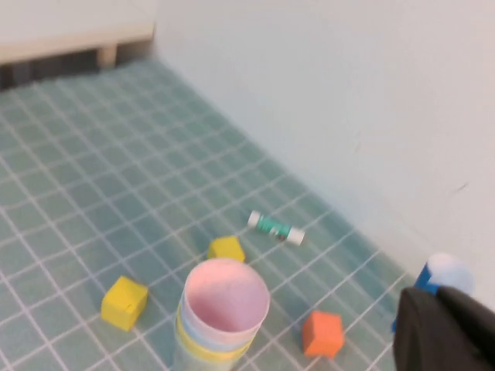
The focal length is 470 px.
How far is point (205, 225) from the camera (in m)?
0.643
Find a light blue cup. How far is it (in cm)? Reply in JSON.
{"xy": [217, 347], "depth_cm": 41.7}
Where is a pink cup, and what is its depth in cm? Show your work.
Position in the image: (226, 297)
Endpoints: (218, 342), (233, 260)
Size in the image = √((233 - 218)² + (342 - 260)²) = 83 px
True size ≈ 7.7 cm
Distance from the camera = focal length · true size / size in the image = 470 · 7.7 / 83 = 43.6 cm
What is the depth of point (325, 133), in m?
0.707
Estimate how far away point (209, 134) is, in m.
0.793
